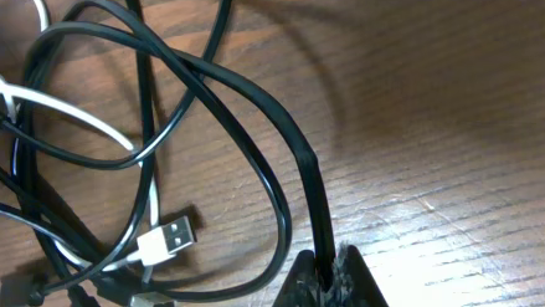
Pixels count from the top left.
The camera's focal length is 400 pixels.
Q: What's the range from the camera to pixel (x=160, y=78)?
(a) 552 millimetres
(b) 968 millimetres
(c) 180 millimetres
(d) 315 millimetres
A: (c)
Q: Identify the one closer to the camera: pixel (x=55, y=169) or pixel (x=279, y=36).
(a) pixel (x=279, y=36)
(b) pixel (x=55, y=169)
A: (a)
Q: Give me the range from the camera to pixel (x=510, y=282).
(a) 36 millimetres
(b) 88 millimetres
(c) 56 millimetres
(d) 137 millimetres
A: (d)
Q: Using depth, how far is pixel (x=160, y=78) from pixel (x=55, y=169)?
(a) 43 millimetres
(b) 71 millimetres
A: (b)
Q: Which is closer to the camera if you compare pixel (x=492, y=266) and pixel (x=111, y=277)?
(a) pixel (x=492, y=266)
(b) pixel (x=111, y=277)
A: (a)
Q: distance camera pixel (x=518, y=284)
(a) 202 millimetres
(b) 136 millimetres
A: (b)
